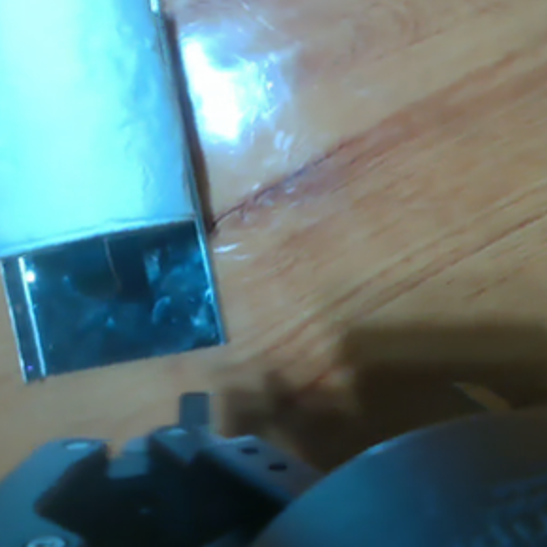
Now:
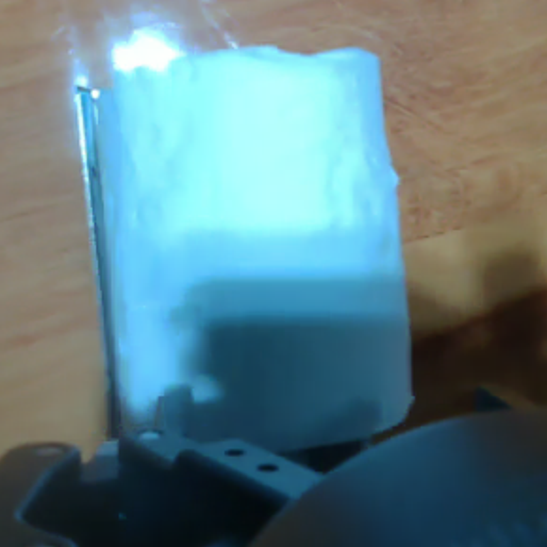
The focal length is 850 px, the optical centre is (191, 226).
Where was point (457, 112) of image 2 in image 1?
[260, 5]
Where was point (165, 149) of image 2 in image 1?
out of view
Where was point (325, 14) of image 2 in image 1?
out of view
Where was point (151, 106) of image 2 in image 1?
out of view
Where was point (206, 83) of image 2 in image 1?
out of view
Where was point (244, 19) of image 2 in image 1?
out of view
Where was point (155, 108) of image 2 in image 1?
out of view
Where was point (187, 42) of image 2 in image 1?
out of view
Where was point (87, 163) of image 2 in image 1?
out of view
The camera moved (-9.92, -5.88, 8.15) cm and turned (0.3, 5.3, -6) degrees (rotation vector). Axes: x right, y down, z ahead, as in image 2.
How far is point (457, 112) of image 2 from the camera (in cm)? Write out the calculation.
Same point in image 1: (260, 5)
Lens distortion: small
Without the rotation = (260, 5) rotated by (-0.3, -5.3, 6) degrees = (204, 15)
Parallax in x = 204 - 457 = -253 px
Pixels from centre = 204 - 191 = 13 px
Depth = (focal length * move right - pixels from centre * move ahead) / parallax = (850 * (-9.92) - 13 * 8.15) / (-253) = (-8432 - 105.95) / (-253) = -8537.95 / (-253) = 33.7 cm
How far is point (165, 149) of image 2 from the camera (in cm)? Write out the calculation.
Same point in image 1: out of view, so can't triangulate
Estimated depth ≈ 23.6 cm
